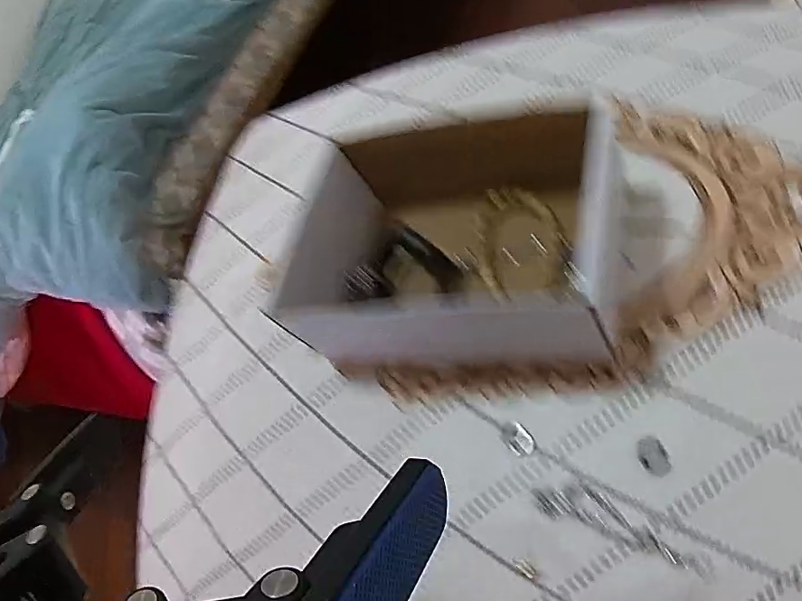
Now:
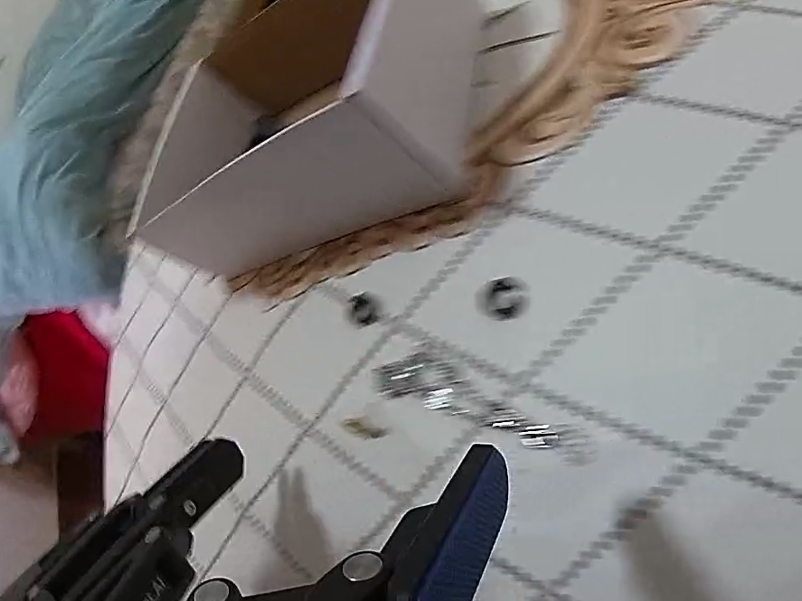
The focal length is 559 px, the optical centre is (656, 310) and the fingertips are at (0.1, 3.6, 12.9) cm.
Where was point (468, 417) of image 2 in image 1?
[615, 538]
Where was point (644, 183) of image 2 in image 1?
[760, 386]
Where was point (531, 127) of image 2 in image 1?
[675, 318]
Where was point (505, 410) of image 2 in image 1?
[647, 536]
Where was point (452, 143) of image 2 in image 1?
[613, 316]
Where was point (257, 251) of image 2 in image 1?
[394, 359]
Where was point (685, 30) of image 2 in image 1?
[795, 257]
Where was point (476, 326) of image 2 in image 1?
[628, 473]
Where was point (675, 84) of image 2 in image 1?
[789, 310]
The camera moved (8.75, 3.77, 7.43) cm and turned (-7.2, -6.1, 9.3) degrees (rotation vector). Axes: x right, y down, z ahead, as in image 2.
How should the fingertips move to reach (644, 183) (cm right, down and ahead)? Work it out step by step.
Match in image 1: (760, 386)
Lens distortion: small
Corrected for the turn = (760, 386) rotated by (7.2, 6.1, -9.3) degrees = (827, 294)
Shift in x = 827 − 644 = 183 px
Pixels from centre = 827 − 656 = 171 px
Depth = (focal length × move right − pixels from centre × move ahead) ÷ shift = (559 × 8.75 − 171 × 7.43) ÷ 183 = (4891.25 − 1270.53) ÷ 183 = 3620.72 ÷ 183 = 19.8 cm
Right of the camera = (x − centre x) × depth ÷ focal length = (644 − 656) × 19.8 ÷ 559 = -0.4 cm
Down from the camera = (y − centre y) × depth ÷ focal length = (183 − 310) × 19.8 ÷ 559 = -4.5 cm
From the fingertips = (right, down, depth) − fingertips = (-0.4, -4.5, 19.8) − (0.1, 3.6, 12.9) = (-0.5, -8.1, 6.9) cm
Between the fingers? no
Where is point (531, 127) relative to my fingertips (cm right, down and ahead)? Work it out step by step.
Match in image 1: (675, 318)
Lens distortion: small
Corrected for the turn = (675, 318) rotated by (7.2, 6.1, -9.3) degrees = (730, 239)
Shift in x = 730 − 531 = 199 px
Pixels from centre = 730 − 656 = 74 px
Depth = (focal length × move right − pixels from centre × move ahead) ÷ shift = (559 × 8.75 − 74 × 7.43) ÷ 199 = (4891.25 − 549.82) ÷ 199 = 4341.43 ÷ 199 = 21.8 cm
Right of the camera ≈ -5.2 cm
Down from the camera ≈ -7.6 cm
From the fingertips = (right, down, depth) − fingertips = (-5.2, -7.6, 21.8) − (0.1, 3.6, 12.9) = (-5.3, -11.2, 8.9) cm
Between the fingers? no
